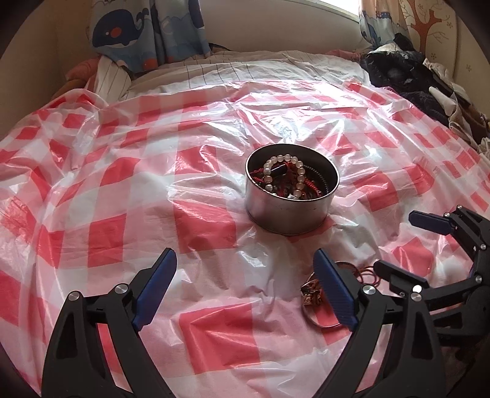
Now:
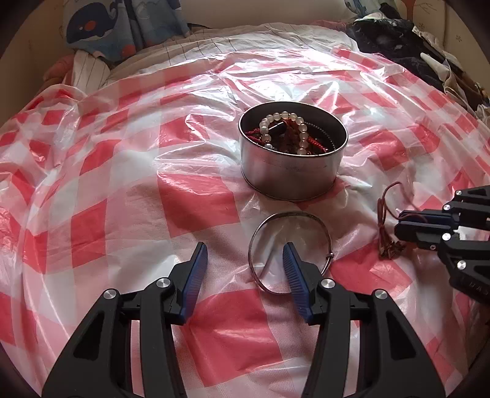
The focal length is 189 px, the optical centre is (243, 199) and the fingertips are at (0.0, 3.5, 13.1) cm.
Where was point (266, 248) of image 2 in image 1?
[258, 272]
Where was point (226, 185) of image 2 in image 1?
[230, 215]
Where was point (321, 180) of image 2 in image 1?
[311, 219]
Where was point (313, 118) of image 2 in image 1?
[313, 160]
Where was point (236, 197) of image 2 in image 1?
[238, 226]
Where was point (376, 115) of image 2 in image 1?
[374, 156]
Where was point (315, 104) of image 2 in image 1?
[318, 144]
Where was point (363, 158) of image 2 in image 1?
[353, 199]
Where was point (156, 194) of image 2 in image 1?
[171, 216]
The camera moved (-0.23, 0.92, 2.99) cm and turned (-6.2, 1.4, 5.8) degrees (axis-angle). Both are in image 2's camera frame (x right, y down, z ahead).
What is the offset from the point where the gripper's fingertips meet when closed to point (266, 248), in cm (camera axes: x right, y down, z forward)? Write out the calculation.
Same point in image 1: (258, 272)
Lens distortion: small
Without the rotation = (258, 272) rotated by (6.2, -1.4, -5.8) degrees = (259, 248)
Shift in x = 259 − 266 = -7 px, too small to triangulate
Depth by eye ≈ 12.6 cm
Right of the camera = (x − centre x) × depth ÷ focal length = (266 − 243) × 12.6 ÷ 189 = 1.5 cm
Down from the camera = (y − centre y) × depth ÷ focal length = (248 − 199) × 12.6 ÷ 189 = 3.3 cm
From the fingertips = (right, down, depth) − fingertips = (1.5, 3.3, 12.6) − (0.0, 3.5, 13.1) = (1.5, -0.2, -0.5) cm
Would the fingertips close on that exact spot? yes
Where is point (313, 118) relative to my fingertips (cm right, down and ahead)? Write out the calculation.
Same point in image 1: (313, 160)
Lens distortion: too large to triangulate
Depth by eye ≈ 17.3 cm
Right of the camera ≈ 7.3 cm
Down from the camera ≈ -8.4 cm
From the fingertips = (right, down, depth) − fingertips = (7.3, -8.4, 17.3) − (0.0, 3.5, 13.1) = (7.3, -11.9, 4.2) cm
Would the fingertips close on that exact spot? no
